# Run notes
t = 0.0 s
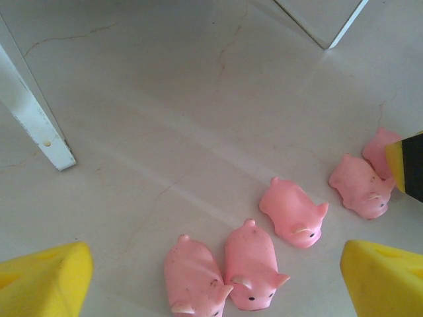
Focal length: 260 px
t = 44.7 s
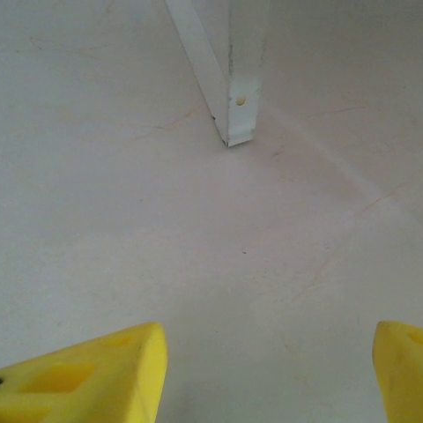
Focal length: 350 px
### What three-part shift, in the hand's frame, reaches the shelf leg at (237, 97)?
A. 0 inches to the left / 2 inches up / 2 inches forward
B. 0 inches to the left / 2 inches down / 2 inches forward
A. 0 inches to the left / 2 inches up / 2 inches forward

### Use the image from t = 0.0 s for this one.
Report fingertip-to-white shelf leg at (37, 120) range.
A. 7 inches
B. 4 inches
B. 4 inches

